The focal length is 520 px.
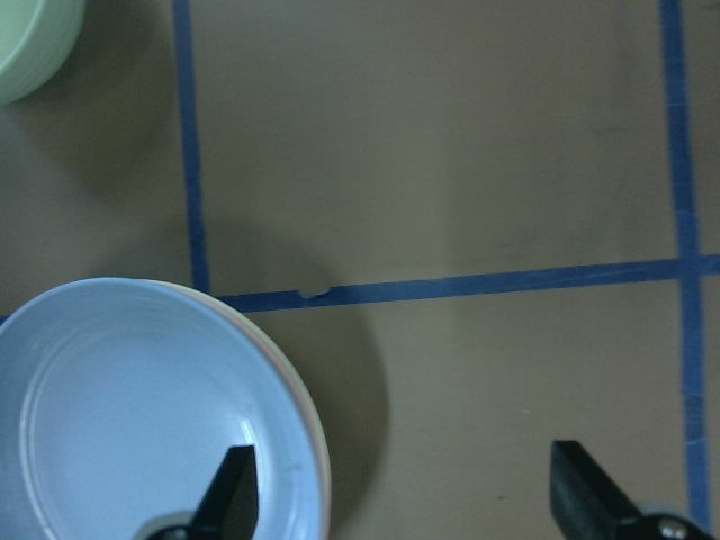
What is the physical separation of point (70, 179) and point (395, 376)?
21.1 centimetres

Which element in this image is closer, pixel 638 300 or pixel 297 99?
pixel 638 300

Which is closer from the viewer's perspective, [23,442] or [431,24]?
[431,24]

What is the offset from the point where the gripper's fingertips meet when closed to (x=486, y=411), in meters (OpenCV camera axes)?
(0.049, 0.012, 0.100)

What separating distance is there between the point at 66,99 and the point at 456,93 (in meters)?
0.214

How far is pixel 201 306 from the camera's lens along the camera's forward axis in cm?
24.7

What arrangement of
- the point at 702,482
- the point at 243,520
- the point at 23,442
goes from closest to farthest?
1. the point at 243,520
2. the point at 702,482
3. the point at 23,442

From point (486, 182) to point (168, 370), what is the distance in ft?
0.631

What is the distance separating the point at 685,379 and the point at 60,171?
344mm

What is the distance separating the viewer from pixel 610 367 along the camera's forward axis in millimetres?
249

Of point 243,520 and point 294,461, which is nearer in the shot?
point 243,520

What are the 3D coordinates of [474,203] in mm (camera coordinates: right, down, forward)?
(53, -31, 257)

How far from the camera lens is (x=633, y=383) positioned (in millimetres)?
248

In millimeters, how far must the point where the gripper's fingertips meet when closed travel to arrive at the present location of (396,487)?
120

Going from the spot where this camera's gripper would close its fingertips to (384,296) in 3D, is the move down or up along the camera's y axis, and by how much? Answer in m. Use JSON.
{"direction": "up", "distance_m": 0.045}

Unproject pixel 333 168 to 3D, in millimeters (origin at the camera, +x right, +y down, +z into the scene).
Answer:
(-17, -51, 268)

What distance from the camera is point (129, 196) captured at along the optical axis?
28.6 centimetres

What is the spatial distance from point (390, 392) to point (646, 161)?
166 mm

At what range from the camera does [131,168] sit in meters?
0.285

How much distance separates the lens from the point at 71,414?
0.944 feet

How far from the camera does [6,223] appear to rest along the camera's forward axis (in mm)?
300

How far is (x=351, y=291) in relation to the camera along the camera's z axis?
0.268 m

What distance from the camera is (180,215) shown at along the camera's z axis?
282 millimetres

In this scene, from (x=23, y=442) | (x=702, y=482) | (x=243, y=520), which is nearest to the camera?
(x=243, y=520)

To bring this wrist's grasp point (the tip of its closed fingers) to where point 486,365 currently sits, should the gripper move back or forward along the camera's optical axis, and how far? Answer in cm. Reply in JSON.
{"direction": "forward", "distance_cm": 9.9}

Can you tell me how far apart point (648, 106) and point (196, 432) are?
0.279 m

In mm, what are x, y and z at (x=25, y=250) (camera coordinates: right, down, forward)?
(-197, -9, 298)
